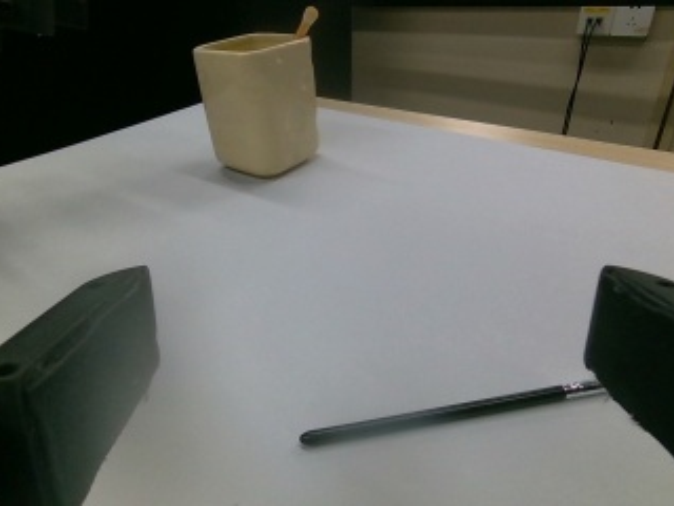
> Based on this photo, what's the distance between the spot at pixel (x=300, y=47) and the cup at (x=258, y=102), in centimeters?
around 6.1 centimetres
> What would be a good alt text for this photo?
A gripper's view of a slim black stick-like tool and a cream cup on a white tabletop.
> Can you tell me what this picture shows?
It shows a white table seen from between two dark gripper fingers, with a thin black tool lying in front and a cream cup holding a stick farther back.
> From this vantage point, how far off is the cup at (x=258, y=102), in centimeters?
around 37.4 centimetres
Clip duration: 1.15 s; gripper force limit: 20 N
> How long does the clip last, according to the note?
The clip lasts 1.15 s.
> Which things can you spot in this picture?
I can see a cream cup with a light brown stick in it, a slim black tool, two dark gripper fingers, a white tabletop, and a wall socket with black cables.
